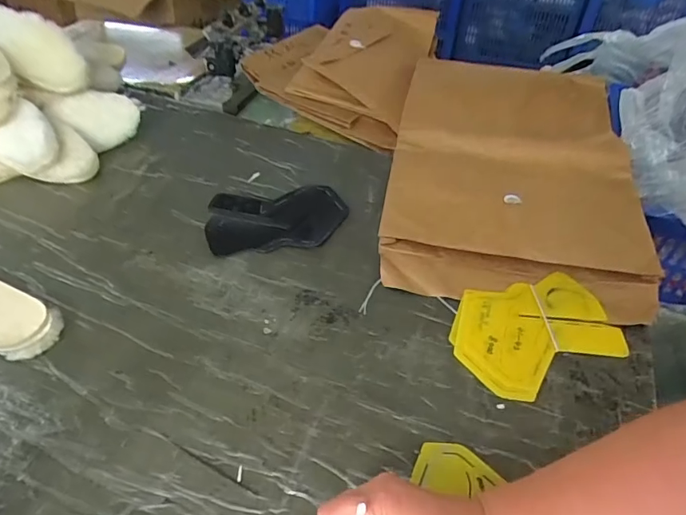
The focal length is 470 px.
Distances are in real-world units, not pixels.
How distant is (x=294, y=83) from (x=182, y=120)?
20.3 centimetres

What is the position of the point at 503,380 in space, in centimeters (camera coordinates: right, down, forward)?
(16.4, 12.6, 48.2)

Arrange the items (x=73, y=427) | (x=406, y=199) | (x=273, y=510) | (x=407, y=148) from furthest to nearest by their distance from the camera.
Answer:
(x=407, y=148) → (x=406, y=199) → (x=73, y=427) → (x=273, y=510)

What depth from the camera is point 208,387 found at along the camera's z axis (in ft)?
1.54

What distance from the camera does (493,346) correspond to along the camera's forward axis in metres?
0.51

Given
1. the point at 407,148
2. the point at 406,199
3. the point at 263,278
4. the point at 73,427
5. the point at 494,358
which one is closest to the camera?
the point at 73,427

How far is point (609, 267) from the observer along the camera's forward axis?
58.0 cm

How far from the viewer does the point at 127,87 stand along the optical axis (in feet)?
2.74

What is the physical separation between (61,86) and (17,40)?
0.253 ft

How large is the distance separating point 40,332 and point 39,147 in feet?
0.96

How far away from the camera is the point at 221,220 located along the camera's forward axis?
2.066ft

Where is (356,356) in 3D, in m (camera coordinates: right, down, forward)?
(0.014, 0.104, 0.499)

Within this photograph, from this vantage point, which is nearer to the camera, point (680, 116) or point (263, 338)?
point (263, 338)

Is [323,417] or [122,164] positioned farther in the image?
[122,164]

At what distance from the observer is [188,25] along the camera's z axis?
122.4 centimetres

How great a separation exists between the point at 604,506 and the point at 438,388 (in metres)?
0.19

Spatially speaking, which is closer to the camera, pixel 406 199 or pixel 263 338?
pixel 263 338

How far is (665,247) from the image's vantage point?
712mm

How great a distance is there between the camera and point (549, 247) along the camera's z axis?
594 millimetres

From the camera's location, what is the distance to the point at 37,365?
0.48m

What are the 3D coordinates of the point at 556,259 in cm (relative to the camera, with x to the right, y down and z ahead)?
(26.5, 0.2, 58.7)

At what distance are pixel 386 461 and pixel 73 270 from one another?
0.42m

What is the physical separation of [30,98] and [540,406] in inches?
30.48
